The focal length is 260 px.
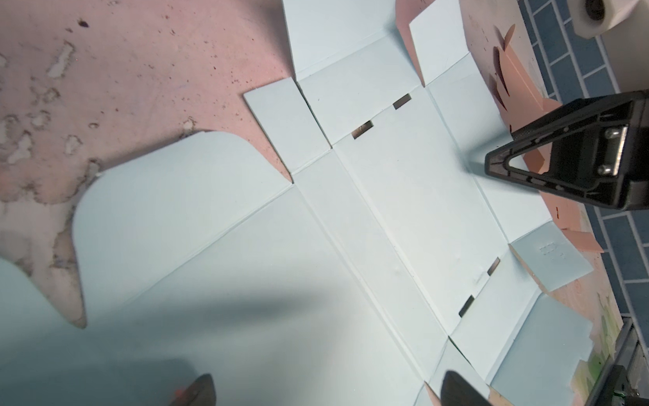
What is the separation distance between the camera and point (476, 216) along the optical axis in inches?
9.05

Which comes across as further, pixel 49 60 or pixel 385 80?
pixel 385 80

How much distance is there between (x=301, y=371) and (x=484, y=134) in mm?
248

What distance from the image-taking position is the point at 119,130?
0.359 ft

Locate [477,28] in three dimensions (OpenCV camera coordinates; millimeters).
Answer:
(227, -238, 417)

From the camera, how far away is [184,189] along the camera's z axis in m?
0.116

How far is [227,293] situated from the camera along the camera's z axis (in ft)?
0.364

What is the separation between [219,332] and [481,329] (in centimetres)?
19.8

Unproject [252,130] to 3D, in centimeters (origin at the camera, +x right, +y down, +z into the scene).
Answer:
(-3.8, -3.5, 14.4)

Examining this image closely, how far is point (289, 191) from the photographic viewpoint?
0.144 m

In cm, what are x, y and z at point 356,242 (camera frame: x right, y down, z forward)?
(1.9, 2.3, 15.8)

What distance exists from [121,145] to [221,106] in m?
0.048

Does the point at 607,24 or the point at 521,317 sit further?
the point at 521,317

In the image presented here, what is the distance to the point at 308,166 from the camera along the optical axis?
0.156 meters

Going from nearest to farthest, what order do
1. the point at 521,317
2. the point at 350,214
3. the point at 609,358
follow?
the point at 350,214 → the point at 521,317 → the point at 609,358

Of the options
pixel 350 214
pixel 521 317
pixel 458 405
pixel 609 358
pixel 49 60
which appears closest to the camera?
pixel 458 405

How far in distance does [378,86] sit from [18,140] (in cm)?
19.2

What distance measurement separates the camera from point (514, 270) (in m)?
0.237

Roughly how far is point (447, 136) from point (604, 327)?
461 millimetres

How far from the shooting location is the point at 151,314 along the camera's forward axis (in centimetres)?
9.5

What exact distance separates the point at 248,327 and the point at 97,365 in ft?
0.166

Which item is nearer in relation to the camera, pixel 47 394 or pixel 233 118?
pixel 47 394

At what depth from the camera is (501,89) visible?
39.7 cm
